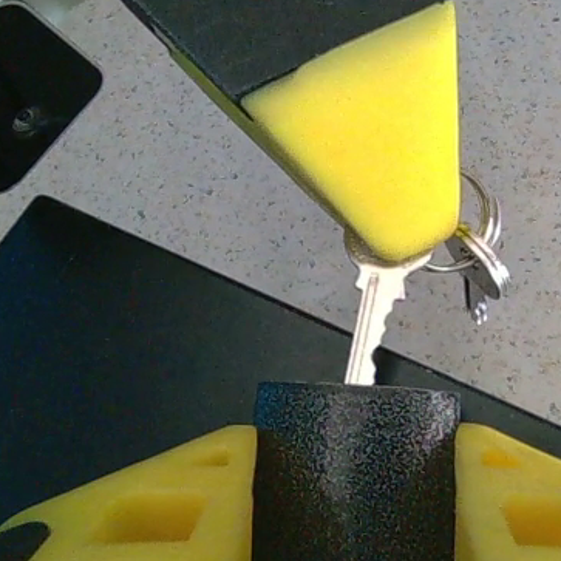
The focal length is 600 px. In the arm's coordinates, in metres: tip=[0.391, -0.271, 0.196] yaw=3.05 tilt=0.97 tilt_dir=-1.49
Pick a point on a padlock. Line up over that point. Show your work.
Padlock: pixel (357, 470)
Spot straight below the gripper: (352, 465)
Gap right in the picture ≈ 0.003 m
Gap up in the picture ≈ -0.002 m
Picture right, in the arm's axes = (cos(yaw), sin(yaw)) = (cos(3.05), sin(3.05)) = (-0.996, 0.091)
Picture up, in the arm's axes = (-sin(yaw), cos(yaw)) = (-0.091, -0.996)
Move = gap right × picture right + gap up × picture up = 0.003 × (-0.996, 0.091) + (-0.002) × (-0.091, -0.996) = (-0.003, 0.002) m
Target = tip + move = (0.391, -0.271) + (-0.003, 0.002) = (0.388, -0.269) m
Distance to move = √((-0.003)² + 0.002²) = 0.004 m
Lined up before the move (within 0.02 m)? 0.004 < 0.02, so yes
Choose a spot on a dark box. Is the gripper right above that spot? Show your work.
Dark box: pixel (82, 370)
Spot straight below the gripper: (352, 465)
Gap right in the picture ≈ -0.058 m
Gap up in the picture ≈ 0.021 m
Picture right, in the arm's axes = (cos(yaw), sin(yaw)) = (cos(3.05), sin(3.05)) = (-0.996, 0.091)
Picture up, in the arm's axes = (-sin(yaw), cos(yaw)) = (-0.091, -0.996)
Move = gap right × picture right + gap up × picture up = -0.058 × (-0.996, 0.091) + 0.021 × (-0.091, -0.996) = (0.056, -0.026) m
Target = tip + move = (0.391, -0.271) + (0.056, -0.026) = (0.447, -0.297) m
Distance to move = √(0.056² + (-0.026)²) = 0.062 m
Lined up (within 0.02 m)? 0.062 ≥ 0.02, so no
